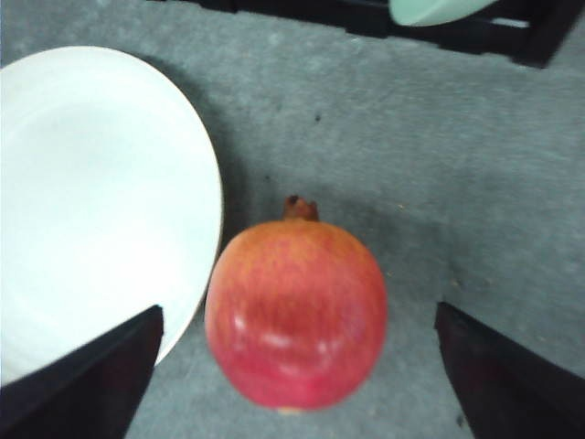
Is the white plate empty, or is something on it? The white plate is empty.
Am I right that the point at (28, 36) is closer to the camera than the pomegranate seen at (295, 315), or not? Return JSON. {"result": false}
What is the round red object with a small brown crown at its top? It is a pomegranate.
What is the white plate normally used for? Serving food
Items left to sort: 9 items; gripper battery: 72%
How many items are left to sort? There are 9 items left to sort.
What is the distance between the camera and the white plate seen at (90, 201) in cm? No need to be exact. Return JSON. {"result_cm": 25}
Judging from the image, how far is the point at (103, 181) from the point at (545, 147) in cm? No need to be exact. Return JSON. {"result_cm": 24}
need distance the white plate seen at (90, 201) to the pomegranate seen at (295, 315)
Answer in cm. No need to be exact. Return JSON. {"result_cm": 17}
